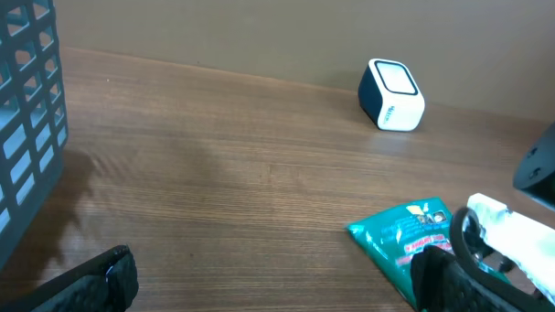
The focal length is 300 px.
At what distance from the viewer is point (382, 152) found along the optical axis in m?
0.473

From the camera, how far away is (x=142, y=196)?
0.307 metres

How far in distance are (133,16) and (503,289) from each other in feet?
2.020

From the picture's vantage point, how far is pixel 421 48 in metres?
0.606

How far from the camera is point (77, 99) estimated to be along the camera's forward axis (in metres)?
0.418

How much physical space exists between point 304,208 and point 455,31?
0.516 metres

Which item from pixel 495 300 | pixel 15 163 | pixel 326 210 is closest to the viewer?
pixel 495 300

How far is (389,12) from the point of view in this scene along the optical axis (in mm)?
556

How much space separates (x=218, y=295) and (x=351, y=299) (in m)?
0.117

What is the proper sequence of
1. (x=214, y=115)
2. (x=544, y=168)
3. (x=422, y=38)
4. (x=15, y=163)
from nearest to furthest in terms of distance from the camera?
1. (x=544, y=168)
2. (x=15, y=163)
3. (x=214, y=115)
4. (x=422, y=38)

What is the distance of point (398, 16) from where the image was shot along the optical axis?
563mm

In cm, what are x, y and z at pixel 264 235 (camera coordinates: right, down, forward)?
(-1.3, 8.0, 29.9)

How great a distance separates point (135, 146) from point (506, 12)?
0.715 meters

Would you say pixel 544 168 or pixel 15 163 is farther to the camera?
pixel 15 163

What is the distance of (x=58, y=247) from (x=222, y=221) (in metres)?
0.139

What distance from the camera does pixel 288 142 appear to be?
440 mm

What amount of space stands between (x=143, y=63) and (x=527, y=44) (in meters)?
0.785

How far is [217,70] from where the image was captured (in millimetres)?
588

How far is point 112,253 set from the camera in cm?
8.5

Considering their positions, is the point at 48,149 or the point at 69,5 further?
the point at 69,5

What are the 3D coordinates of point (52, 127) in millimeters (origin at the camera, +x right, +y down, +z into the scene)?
(-212, -27, 278)

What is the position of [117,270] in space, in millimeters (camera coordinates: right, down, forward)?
(-46, 33, 86)

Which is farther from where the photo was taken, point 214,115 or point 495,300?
point 214,115
